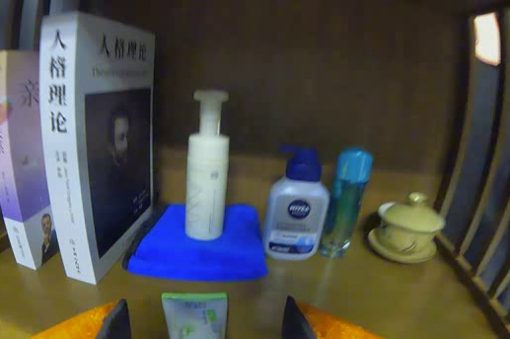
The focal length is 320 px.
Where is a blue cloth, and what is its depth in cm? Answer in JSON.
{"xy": [173, 257], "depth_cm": 29.9}
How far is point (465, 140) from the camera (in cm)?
31.6
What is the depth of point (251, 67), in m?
0.382
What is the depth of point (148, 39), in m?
0.326
